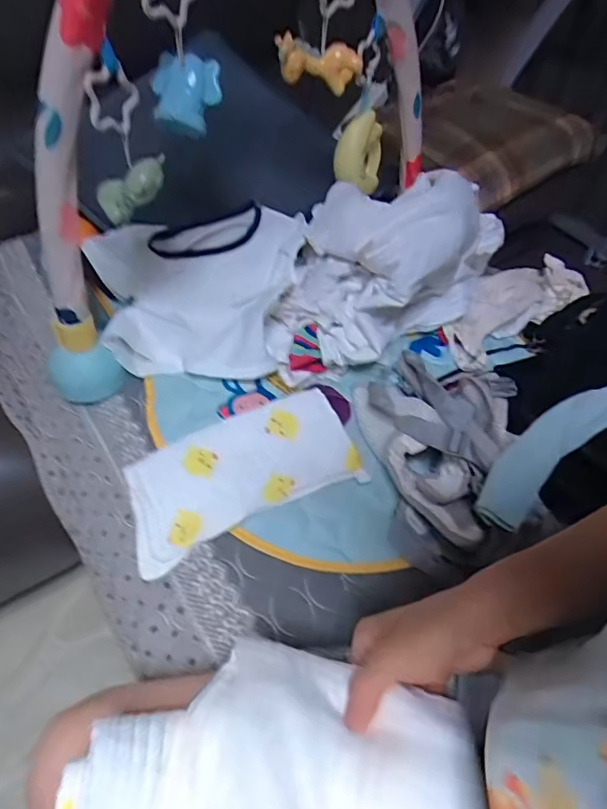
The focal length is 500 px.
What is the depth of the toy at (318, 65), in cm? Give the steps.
Opposite edges: (274, 42), (363, 64)
Real size ~ 10.7 cm
Size in the image = sqrt((363 - 274)**2 + (64 - 42)**2) = 92 px
Depth = focal length * real size / size in the image = 500 * 10.7 / 92 = 58.2 cm
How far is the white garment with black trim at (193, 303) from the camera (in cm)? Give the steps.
Opposite edges: (83, 245), (303, 244)
Real size ~ 30.3 cm
Size in the image = sqrt((303 - 83)**2 + (245 - 244)**2) = 220 px
Depth = focal length * real size / size in the image = 500 * 30.3 / 220 = 68.9 cm
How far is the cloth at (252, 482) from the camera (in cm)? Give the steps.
Opposite edges: (135, 536), (345, 427)
Real size ~ 27.1 cm
Size in the image = sqrt((345 - 135)**2 + (536 - 427)**2) = 237 px
Depth = focal length * real size / size in the image = 500 * 27.1 / 237 = 57.2 cm
